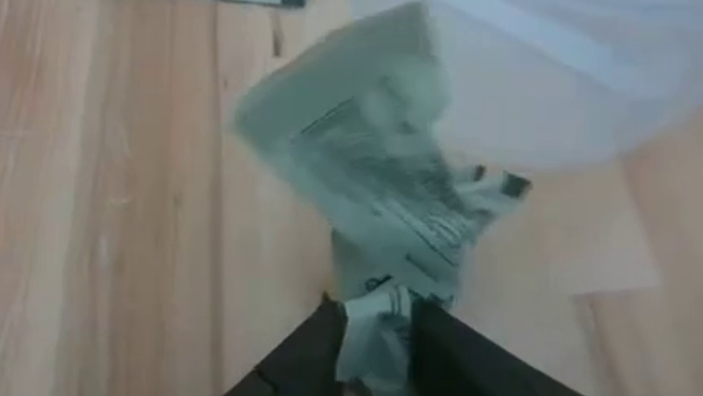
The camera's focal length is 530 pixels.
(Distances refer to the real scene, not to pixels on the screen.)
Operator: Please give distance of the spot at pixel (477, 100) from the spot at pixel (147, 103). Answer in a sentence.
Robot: Measured in 3D, the distance from the spot at pixel (477, 100) to the spot at pixel (147, 103) is 76 mm.
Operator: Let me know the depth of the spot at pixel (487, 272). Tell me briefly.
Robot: The spot at pixel (487, 272) sits 110 mm from the camera.
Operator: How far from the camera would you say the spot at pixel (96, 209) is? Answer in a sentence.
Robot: Looking through the camera, the spot at pixel (96, 209) is about 113 mm away.
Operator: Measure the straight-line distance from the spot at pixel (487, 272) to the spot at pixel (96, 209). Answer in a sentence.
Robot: The direct distance between the spot at pixel (487, 272) and the spot at pixel (96, 209) works out to 84 mm.
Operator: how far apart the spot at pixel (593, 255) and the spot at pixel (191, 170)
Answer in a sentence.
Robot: The real-world distance between the spot at pixel (593, 255) and the spot at pixel (191, 170) is approximately 88 mm.
